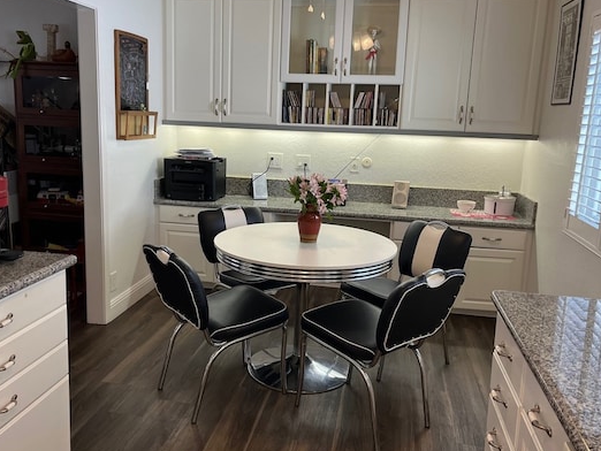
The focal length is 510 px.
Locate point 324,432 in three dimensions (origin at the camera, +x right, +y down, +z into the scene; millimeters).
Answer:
(108, 964, 2442)

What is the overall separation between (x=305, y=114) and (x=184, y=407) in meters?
2.44

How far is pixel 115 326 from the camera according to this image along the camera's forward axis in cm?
353

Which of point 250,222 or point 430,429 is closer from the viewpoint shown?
point 430,429

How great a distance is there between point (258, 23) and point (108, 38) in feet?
3.97

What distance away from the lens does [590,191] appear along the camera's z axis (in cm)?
277

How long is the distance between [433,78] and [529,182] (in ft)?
3.51

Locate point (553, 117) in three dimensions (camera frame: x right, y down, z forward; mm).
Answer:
(1700, -727, 3510)

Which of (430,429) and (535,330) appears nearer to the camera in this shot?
(535,330)

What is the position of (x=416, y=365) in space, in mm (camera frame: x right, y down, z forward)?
(696, 843, 3165)

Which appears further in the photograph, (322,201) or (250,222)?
(250,222)

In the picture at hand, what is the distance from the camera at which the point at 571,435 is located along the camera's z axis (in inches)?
41.9

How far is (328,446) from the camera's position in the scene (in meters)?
2.34

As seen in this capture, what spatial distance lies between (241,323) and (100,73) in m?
1.90

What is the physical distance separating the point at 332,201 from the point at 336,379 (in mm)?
995

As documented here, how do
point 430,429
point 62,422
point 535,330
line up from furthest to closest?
point 430,429 > point 62,422 > point 535,330

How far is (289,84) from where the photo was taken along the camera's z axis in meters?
4.18

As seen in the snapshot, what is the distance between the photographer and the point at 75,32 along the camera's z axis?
13.1 ft

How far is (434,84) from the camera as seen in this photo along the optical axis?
153 inches

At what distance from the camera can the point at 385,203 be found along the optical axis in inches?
171

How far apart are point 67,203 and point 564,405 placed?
3647 millimetres

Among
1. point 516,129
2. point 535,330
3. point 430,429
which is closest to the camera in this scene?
point 535,330

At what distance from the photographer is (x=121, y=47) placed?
3.42 meters
